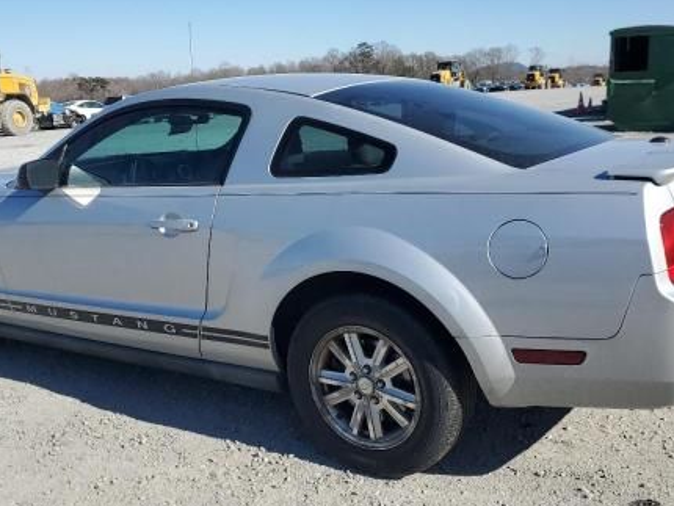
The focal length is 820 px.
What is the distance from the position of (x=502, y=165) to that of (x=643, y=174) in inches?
20.4

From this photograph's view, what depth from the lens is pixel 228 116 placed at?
3.77 meters

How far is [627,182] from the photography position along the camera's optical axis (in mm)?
2787

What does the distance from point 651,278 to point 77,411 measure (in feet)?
9.28

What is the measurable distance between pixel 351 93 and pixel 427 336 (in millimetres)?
1223

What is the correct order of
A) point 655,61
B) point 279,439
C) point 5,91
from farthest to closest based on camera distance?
point 5,91
point 655,61
point 279,439

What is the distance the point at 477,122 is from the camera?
359cm

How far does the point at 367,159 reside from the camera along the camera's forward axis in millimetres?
3294

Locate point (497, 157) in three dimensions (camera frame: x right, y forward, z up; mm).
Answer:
(615, 3154, 366)

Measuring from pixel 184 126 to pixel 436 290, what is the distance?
1682 millimetres

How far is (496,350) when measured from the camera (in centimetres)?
295

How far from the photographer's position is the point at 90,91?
76.7 meters

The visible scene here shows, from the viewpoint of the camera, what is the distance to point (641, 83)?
769 inches

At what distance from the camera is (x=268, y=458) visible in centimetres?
353

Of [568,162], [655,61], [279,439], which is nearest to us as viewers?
[568,162]

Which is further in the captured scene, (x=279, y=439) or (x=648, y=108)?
(x=648, y=108)

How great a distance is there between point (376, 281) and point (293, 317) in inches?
19.3

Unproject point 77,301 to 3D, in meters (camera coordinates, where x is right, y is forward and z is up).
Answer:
(-1.32, 4.10, -0.25)

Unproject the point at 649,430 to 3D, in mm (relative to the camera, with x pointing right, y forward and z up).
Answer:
(1362, 3589, -773)

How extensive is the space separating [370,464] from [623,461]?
102 cm

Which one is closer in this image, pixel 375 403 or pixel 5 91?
pixel 375 403

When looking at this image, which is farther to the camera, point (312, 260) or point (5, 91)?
point (5, 91)

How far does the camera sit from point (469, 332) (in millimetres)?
2949
